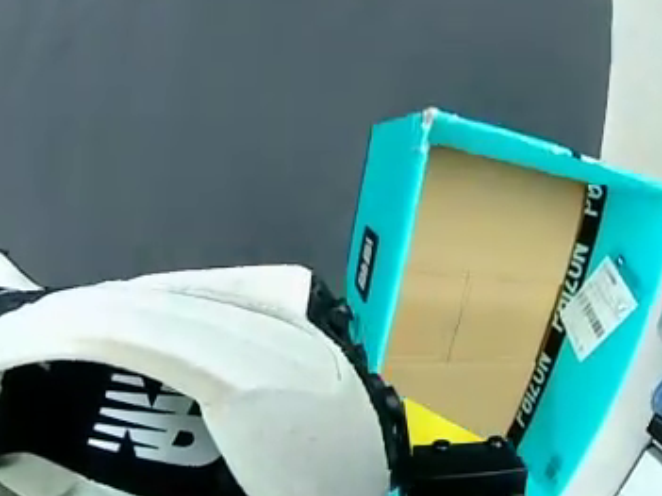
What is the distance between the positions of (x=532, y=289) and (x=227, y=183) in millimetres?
376

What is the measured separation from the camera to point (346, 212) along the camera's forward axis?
1.312 ft

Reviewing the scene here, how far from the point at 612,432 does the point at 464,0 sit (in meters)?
2.414

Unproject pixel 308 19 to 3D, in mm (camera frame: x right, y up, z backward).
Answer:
(-28, 226, -348)

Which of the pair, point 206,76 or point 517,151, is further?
point 206,76

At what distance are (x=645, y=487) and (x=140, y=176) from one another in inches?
122.93

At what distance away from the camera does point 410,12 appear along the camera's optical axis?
0.355 meters

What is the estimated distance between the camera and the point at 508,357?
46.7 centimetres

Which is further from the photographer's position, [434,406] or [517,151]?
[434,406]

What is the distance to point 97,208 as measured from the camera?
366 millimetres

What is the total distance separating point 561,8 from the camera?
36.6 centimetres

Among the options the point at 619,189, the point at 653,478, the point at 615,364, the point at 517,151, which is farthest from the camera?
the point at 653,478

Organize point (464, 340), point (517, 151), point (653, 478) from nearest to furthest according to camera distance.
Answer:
1. point (517, 151)
2. point (464, 340)
3. point (653, 478)

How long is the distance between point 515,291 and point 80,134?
0.528 metres

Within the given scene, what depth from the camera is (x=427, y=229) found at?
409 millimetres

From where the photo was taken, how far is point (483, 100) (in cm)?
38.7

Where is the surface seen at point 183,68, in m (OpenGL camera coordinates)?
(-0.149, 0.176, -0.346)

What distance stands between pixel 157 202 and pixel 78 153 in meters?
0.110

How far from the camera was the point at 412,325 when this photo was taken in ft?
1.429

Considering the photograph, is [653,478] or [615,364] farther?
[653,478]

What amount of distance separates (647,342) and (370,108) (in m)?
2.106

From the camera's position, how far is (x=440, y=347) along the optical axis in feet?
1.472

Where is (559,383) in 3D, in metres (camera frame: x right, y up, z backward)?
(0.282, -0.171, -0.415)
